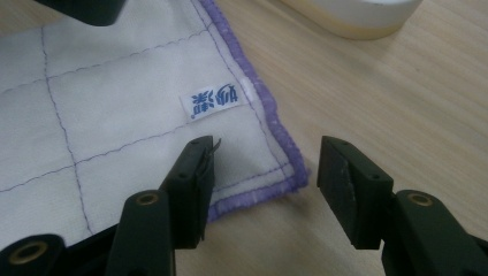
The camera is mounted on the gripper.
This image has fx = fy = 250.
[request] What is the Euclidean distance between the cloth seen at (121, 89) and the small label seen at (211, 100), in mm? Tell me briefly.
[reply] Roughly 57 mm in a straight line.
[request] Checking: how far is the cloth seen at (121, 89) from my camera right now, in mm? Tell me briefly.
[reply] Approximately 134 mm.
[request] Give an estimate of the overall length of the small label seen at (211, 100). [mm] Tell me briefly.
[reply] close to 30 mm
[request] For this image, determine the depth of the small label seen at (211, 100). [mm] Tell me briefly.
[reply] Roughly 113 mm.
